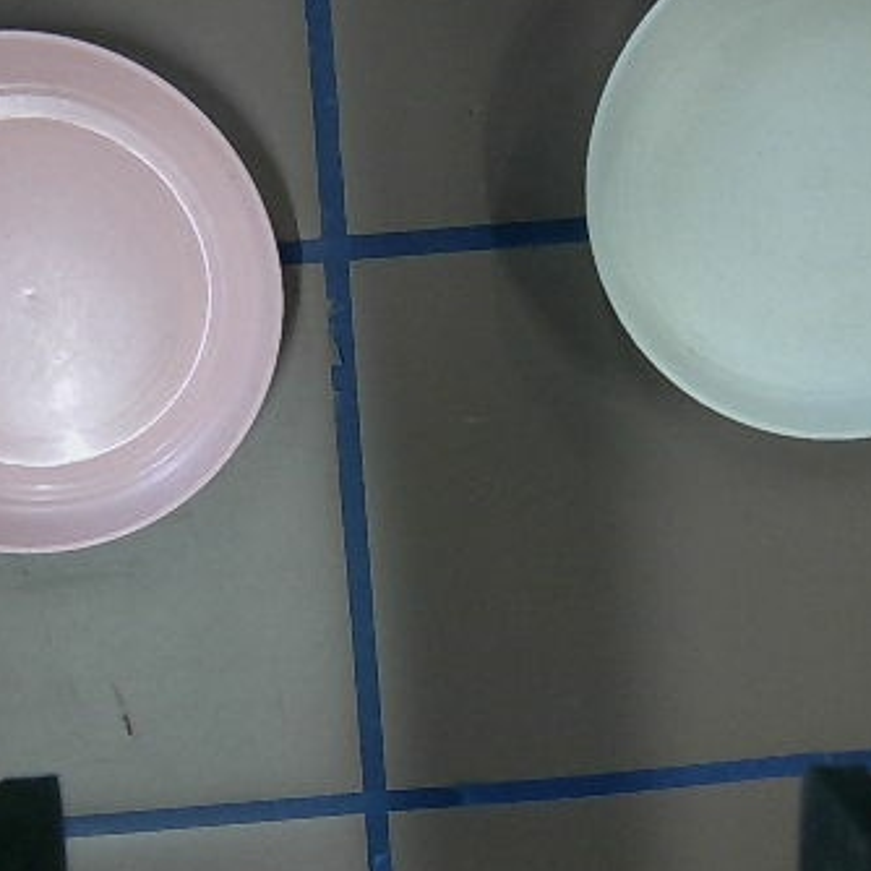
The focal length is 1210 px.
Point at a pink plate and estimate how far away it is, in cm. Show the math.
Pixel: (19, 282)
Edge pixels: (18, 32), (18, 551)
Span in the image = 551 - 32 = 519 px
Physical span ≈ 20.7 cm
Distance = focal length * physical span / span in the image = 1210 * 20.7 / 519 = 48.3 cm
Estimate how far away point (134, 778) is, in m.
0.53
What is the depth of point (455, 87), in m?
0.48
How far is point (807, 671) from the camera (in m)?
0.52
